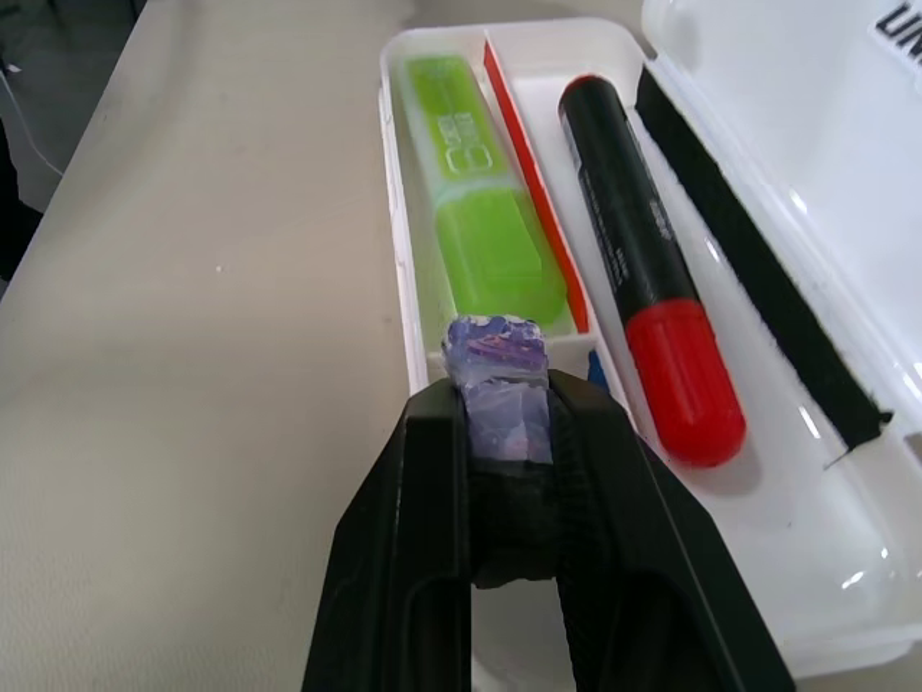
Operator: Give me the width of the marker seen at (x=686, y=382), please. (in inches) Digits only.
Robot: 0.7
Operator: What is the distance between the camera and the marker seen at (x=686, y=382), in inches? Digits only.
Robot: 5.0
